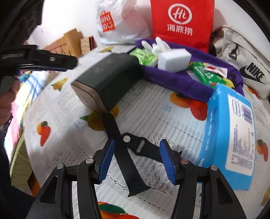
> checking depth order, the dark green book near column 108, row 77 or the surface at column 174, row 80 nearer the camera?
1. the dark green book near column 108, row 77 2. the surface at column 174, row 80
1
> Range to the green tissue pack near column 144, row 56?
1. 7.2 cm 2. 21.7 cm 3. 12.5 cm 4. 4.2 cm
2
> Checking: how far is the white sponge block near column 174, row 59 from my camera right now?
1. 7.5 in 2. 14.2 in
1
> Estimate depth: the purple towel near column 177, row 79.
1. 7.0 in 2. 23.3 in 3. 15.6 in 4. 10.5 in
1
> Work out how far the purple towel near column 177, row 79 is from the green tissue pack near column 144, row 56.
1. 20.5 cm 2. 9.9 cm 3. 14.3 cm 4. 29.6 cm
2
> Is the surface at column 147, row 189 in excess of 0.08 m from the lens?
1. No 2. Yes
2
